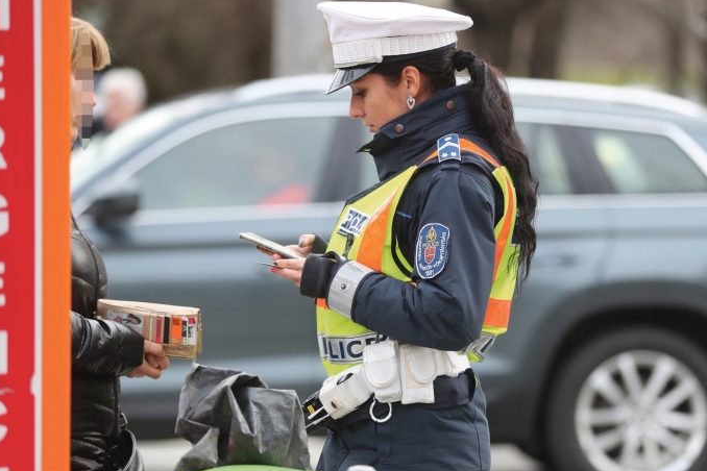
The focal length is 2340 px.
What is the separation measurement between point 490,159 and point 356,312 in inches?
19.2

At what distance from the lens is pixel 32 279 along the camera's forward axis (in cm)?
353

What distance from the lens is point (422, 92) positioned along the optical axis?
5384mm

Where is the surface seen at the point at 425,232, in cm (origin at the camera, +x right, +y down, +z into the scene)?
(15, -1, 491)

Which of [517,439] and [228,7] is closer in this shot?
[517,439]

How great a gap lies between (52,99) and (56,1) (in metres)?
0.15

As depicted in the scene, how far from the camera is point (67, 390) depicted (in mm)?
3641

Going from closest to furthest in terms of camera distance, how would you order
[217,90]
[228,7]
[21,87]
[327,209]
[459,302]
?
1. [21,87]
2. [459,302]
3. [327,209]
4. [217,90]
5. [228,7]

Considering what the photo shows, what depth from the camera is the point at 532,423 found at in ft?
35.9

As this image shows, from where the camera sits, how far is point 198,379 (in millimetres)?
5061

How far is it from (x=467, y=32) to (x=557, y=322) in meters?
29.0

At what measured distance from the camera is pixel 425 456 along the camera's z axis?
513 centimetres

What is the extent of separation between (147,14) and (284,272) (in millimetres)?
34665

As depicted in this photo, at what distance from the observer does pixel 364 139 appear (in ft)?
36.5

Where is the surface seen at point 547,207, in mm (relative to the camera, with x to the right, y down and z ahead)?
(914, -130, 10987)

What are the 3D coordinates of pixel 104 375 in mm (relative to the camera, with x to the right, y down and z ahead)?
(-582, 328, 5467)

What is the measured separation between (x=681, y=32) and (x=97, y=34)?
128ft

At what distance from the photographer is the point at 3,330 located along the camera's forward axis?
3.48m

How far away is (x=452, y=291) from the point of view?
4.83 m

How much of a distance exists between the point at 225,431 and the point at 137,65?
38425mm

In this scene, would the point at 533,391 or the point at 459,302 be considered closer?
the point at 459,302

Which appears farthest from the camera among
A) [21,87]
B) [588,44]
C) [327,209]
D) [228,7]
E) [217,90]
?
[588,44]

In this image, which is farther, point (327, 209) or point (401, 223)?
point (327, 209)
